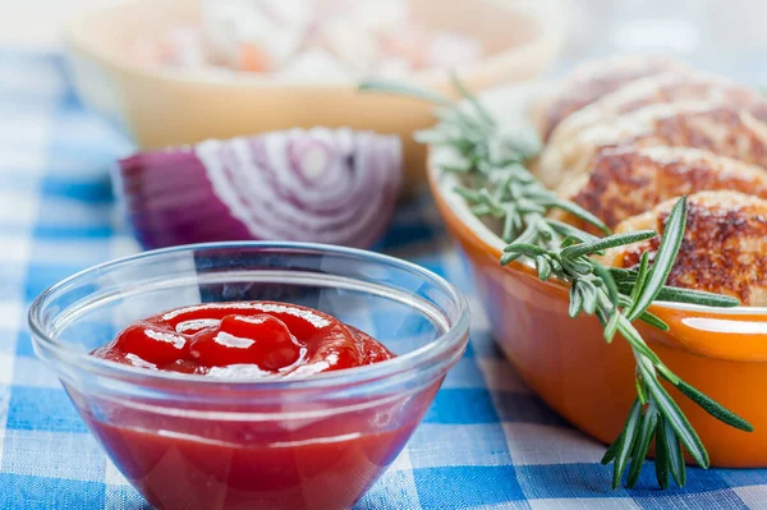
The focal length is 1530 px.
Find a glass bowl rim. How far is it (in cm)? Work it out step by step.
Location: (299, 382)
Edge pixels: (31, 329), (468, 325)
Apparent size = √((468 - 31)² + (329 - 325)²) = 437 px
Physical size ≈ 8.1 cm
Depth = focal length · physical size / apparent size = 1530 · 8.1 / 437 = 28.4 cm
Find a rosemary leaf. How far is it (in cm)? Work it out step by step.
Location: (662, 260)
Edge pixels: (632, 320), (685, 198)
Apparent size = √((685 - 632)² + (320 - 198)²) = 133 px
Physical size ≈ 2.6 cm
Depth = focal length · physical size / apparent size = 1530 · 2.6 / 133 = 29.9 cm
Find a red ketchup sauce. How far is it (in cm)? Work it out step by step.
Location: (243, 343)
Edge pixels: (95, 350), (391, 355)
Apparent size = √((391 - 95)² + (355 - 350)²) = 296 px
Physical size ≈ 5.6 cm
Depth = focal length · physical size / apparent size = 1530 · 5.6 / 296 = 28.9 cm
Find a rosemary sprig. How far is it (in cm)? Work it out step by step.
Location: (583, 272)
Edge pixels: (399, 85), (706, 464)
Apparent size = √((706 - 399)² + (464 - 85)²) = 488 px
Physical size ≈ 10.0 cm
Depth = focal length · physical size / apparent size = 1530 · 10.0 / 488 = 31.4 cm
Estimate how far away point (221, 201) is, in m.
0.45
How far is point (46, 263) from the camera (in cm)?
44.5
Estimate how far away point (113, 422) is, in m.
0.28
